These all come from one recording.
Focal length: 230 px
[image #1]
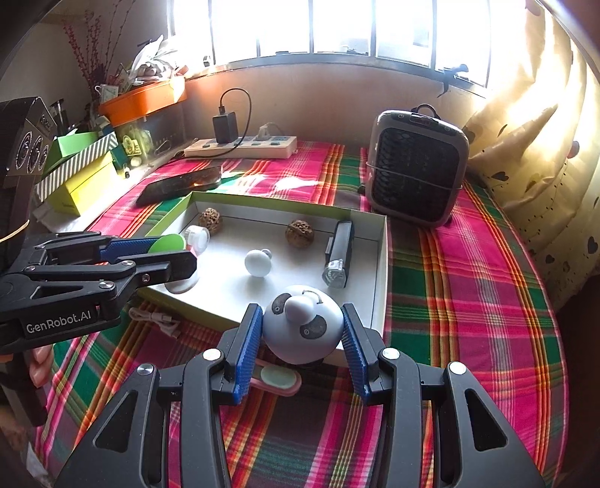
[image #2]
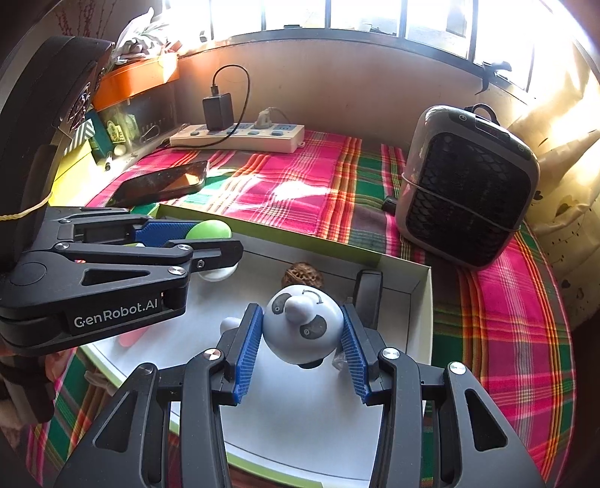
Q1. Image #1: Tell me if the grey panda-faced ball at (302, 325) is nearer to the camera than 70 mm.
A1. no

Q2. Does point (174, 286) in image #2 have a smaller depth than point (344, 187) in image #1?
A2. yes

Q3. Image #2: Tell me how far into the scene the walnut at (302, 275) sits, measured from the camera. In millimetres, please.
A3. 151 mm

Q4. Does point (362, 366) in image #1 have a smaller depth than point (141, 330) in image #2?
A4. yes

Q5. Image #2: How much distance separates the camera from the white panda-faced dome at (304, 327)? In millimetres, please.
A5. 102 mm

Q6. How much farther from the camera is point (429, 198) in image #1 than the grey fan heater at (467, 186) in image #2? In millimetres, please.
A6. 92 mm

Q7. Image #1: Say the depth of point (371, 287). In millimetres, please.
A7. 201 mm

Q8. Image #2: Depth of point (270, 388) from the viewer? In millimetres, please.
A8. 124 mm

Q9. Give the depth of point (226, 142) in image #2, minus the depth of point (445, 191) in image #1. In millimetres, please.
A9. 128 mm

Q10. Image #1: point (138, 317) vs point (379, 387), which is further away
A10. point (138, 317)

